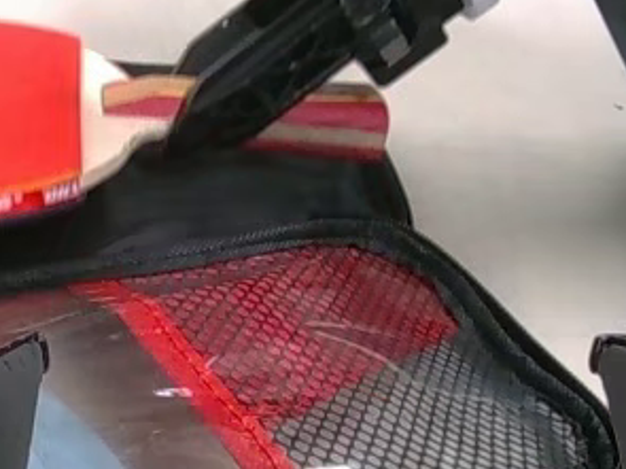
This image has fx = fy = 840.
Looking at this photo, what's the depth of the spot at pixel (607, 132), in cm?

36.6

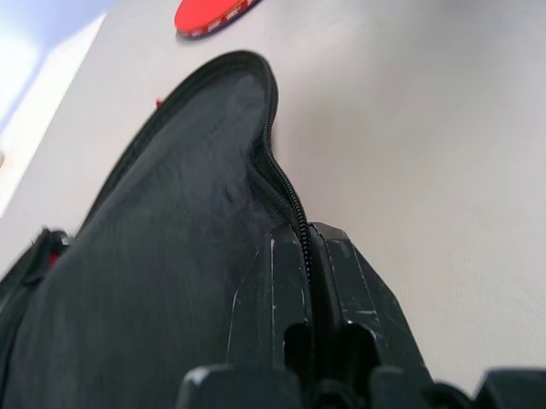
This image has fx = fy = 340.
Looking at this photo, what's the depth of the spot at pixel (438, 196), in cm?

14.8

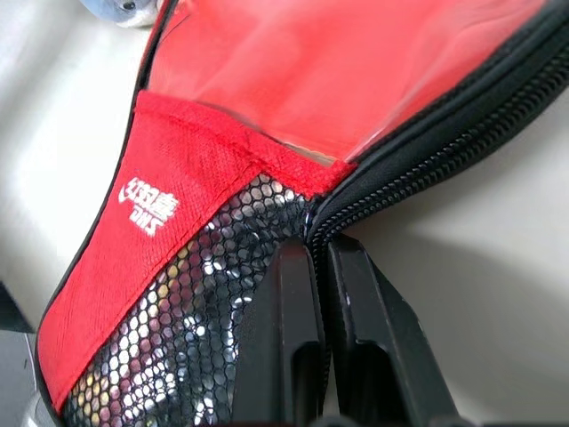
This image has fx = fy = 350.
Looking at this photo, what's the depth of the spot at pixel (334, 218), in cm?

8.3

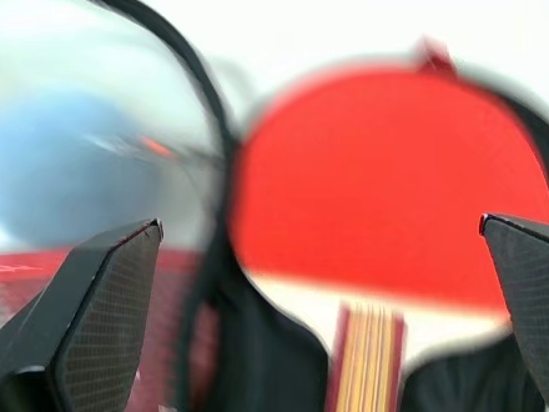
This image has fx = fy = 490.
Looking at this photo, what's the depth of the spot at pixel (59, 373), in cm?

6.0

